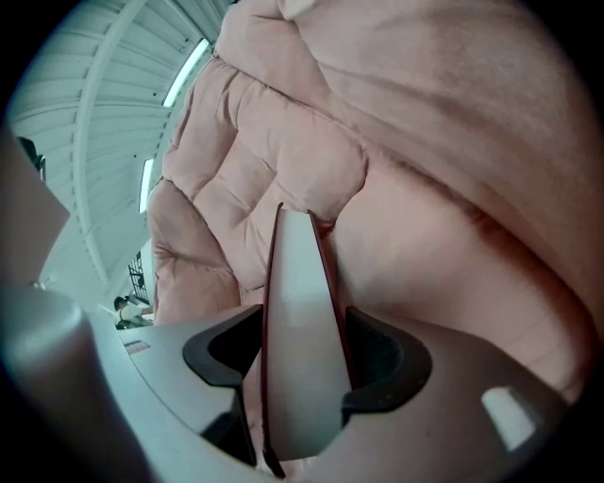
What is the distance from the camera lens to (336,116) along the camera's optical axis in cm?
14.5

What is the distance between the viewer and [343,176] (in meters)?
0.167

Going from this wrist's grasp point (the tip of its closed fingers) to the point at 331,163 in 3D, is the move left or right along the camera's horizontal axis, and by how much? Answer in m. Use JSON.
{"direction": "right", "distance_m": 0.043}

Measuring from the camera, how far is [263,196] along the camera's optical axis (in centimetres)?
27.3

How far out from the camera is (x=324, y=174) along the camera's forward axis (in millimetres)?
176

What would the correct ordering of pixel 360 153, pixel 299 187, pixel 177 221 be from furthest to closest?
1. pixel 177 221
2. pixel 299 187
3. pixel 360 153

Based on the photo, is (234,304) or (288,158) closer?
(288,158)

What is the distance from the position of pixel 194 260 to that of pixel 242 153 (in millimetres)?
270

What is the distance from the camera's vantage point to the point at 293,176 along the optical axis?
20.4cm

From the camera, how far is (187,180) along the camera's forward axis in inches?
11.82

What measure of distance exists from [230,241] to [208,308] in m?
0.153

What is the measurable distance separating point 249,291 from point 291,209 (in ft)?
0.723

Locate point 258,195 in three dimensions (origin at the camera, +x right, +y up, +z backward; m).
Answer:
(-0.094, 0.090, -0.278)

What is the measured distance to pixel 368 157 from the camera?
0.495 ft

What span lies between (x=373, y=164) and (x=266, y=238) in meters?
0.211

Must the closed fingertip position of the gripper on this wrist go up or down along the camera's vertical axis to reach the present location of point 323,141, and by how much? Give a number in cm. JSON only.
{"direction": "up", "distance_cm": 18.2}

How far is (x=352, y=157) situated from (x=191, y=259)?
390 millimetres

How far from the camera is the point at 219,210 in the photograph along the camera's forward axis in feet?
1.004

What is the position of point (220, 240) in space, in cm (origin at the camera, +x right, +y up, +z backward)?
(-20.2, -0.2, -31.7)

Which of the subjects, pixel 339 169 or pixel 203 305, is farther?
pixel 203 305

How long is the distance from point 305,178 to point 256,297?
251mm

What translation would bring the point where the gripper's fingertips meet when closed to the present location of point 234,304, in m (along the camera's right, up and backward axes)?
(-0.145, -0.090, -0.174)

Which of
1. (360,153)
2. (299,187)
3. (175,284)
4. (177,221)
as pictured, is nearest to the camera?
(360,153)

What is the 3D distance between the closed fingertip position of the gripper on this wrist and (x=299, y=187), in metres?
0.161

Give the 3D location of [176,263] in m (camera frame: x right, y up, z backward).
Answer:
(-0.306, -0.059, -0.275)

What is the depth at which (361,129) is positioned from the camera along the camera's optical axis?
0.416 ft
